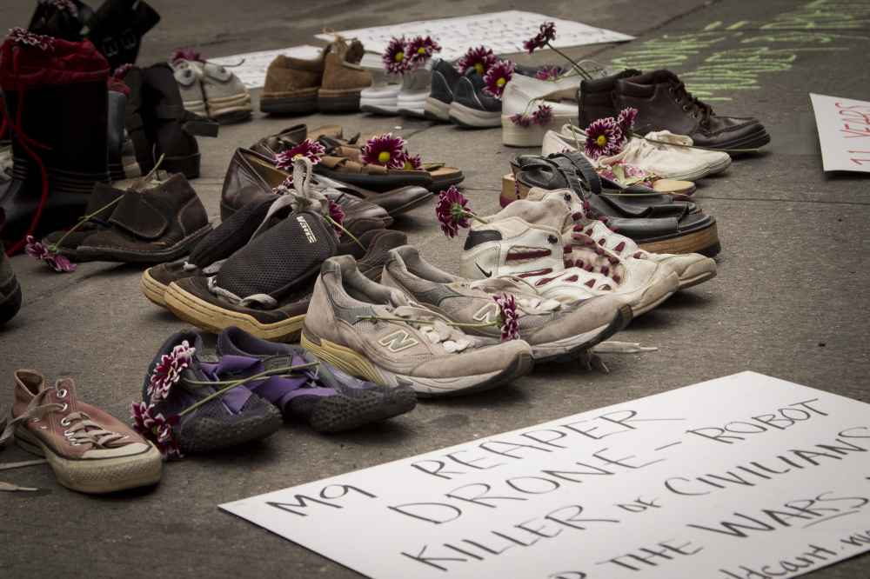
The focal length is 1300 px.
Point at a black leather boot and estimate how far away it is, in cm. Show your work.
Position in the image: (169, 123)
Edge pixels: (149, 67), (189, 178)
Size in pixels = sqrt((189 - 149)**2 + (178 - 67)**2) = 118 px
Real size ~ 19.3 cm
Distance from the camera = focal length * real size / size in pixels = 1300 * 19.3 / 118 = 212.6 cm
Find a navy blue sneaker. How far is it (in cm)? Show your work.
Position in the image: (322, 385)
Edge pixels: (217, 340), (409, 411)
Size in pixels = sqrt((409 - 217)**2 + (411 - 340)**2) = 205 px
Real size ~ 19.7 cm
Distance from the camera = focal length * real size / size in pixels = 1300 * 19.7 / 205 = 124.9 cm
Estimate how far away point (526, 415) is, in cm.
127.1
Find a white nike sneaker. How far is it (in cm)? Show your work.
Position in the image: (557, 261)
Edge pixels: (470, 233), (675, 290)
Size in pixels = sqrt((675 - 470)**2 + (290 - 233)**2) = 213 px
Real size ~ 24.1 cm
Distance from the camera = focal length * real size / size in pixels = 1300 * 24.1 / 213 = 147.1 cm
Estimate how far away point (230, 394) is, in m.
1.24
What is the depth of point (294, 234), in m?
1.47
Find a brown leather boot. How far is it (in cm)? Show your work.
Position in the image: (685, 112)
Edge pixels: (617, 86), (766, 143)
Size in pixels = sqrt((766 - 617)**2 + (143 - 86)**2) = 160 px
Real size ~ 24.0 cm
Distance from the camera = focal length * real size / size in pixels = 1300 * 24.0 / 160 = 195.0 cm
